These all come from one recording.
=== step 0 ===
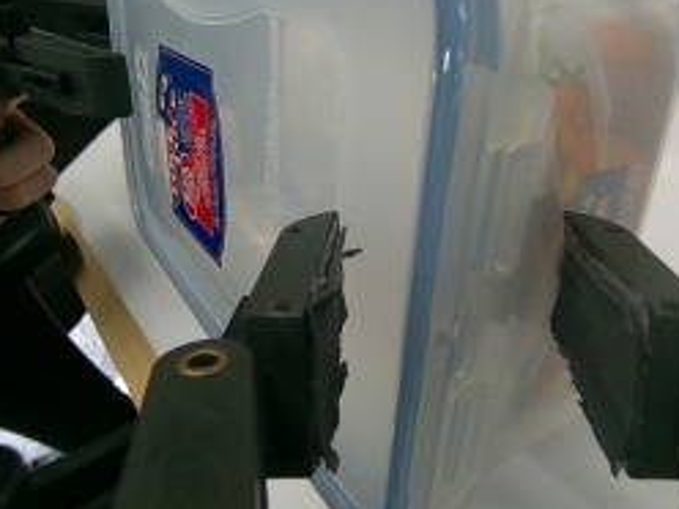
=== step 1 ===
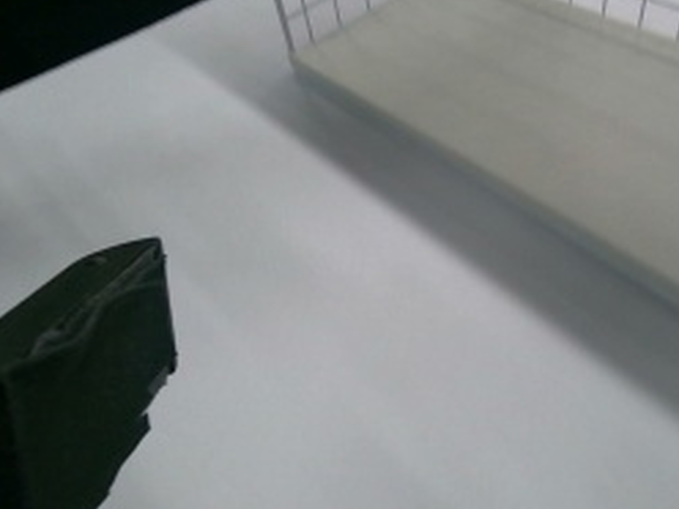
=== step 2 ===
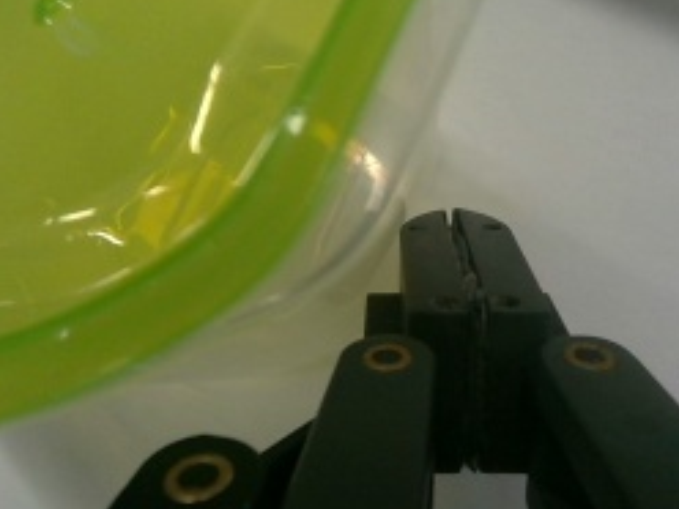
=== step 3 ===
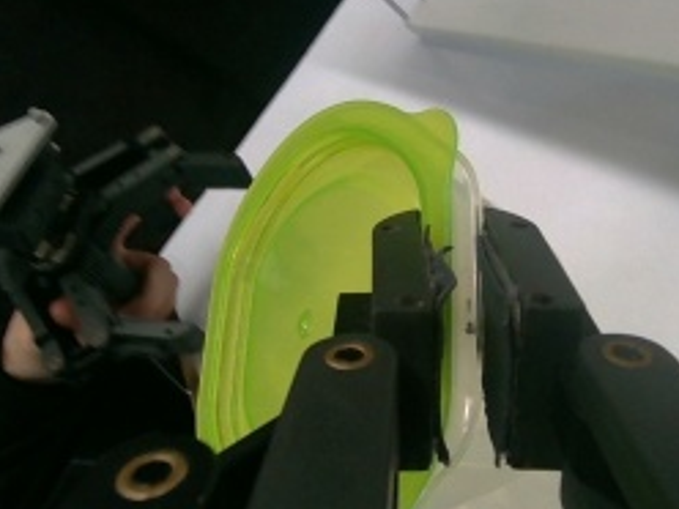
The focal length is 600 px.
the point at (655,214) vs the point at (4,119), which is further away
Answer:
The point at (4,119)
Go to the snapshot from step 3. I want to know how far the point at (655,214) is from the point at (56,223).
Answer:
Approx. 29.0 centimeters
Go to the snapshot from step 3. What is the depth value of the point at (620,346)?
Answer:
Approx. 6.9 centimeters
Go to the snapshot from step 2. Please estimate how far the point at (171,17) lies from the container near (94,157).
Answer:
Approx. 4.5 centimeters
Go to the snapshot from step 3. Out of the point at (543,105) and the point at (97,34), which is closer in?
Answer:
The point at (543,105)
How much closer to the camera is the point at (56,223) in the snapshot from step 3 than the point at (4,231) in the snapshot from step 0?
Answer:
9.0 centimeters
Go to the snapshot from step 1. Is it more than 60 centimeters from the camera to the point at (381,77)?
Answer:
No
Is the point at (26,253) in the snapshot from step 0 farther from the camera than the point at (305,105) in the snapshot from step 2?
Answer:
Yes
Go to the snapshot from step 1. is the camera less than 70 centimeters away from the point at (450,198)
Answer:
Yes
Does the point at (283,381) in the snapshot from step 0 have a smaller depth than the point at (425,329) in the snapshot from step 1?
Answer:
Yes
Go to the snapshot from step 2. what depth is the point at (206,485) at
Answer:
Approx. 5.8 centimeters
